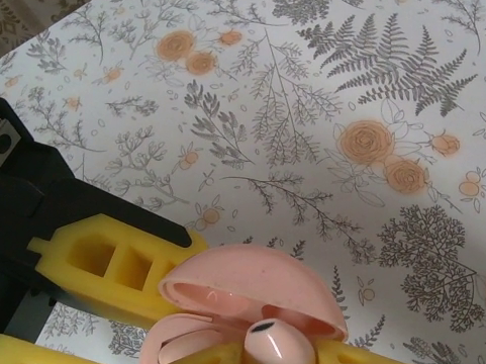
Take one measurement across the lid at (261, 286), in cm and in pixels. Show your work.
Physical size ≈ 4.0 cm
Opposite edges: (175, 268), (336, 302)
Size in pixels = √((336 − 175)² + (302 − 268)²) = 165 px
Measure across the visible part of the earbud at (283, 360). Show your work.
Physical size ≈ 1.5 cm
Opposite edges: (245, 360), (315, 360)
Size in pixels = 315 − 245 = 70 px
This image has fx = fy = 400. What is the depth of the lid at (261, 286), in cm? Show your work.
Distance from the camera = focal length × physical size ÷ size in pixels = 400 × 4.0 ÷ 165 = 9.7 cm
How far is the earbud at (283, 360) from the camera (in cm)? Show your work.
Distance from the camera = focal length × physical size ÷ size in pixels = 400 × 1.5 ÷ 70 = 8.6 cm
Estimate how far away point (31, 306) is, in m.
0.123
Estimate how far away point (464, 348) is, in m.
0.229
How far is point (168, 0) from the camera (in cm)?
42.0
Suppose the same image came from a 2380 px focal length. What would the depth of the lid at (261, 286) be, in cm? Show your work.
Distance from the camera = focal length × physical size ÷ size in pixels = 2380 × 4.0 ÷ 165 = 57.7 cm
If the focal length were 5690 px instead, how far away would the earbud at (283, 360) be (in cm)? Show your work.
Distance from the camera = focal length × physical size ÷ size in pixels = 5690 × 1.5 ÷ 70 = 121.9 cm
